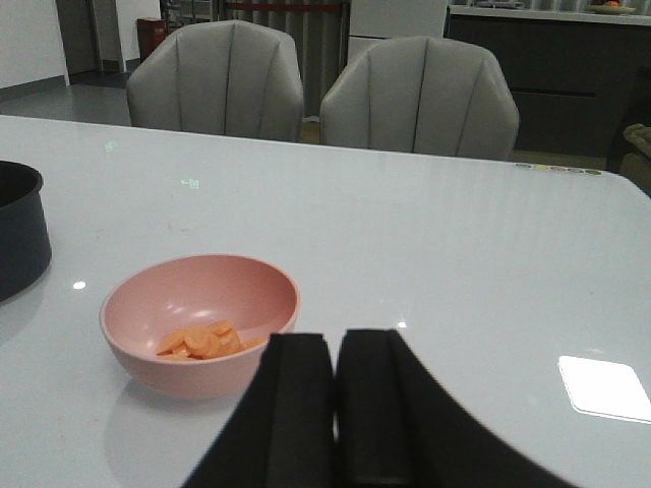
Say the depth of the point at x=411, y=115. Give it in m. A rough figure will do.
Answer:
1.29 m.
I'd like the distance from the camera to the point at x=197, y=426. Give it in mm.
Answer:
325 mm.
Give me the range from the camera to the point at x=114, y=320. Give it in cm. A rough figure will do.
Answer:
35 cm.
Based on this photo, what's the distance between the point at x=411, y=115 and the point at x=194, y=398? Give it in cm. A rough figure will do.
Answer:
110 cm.
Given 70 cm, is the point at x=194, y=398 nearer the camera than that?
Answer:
Yes.
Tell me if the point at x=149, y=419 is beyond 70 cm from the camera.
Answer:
No.
